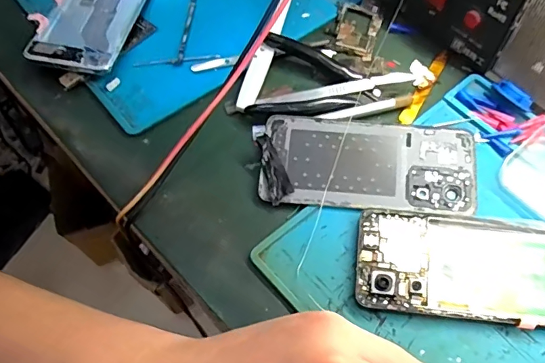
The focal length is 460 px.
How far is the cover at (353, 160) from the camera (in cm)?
34.1
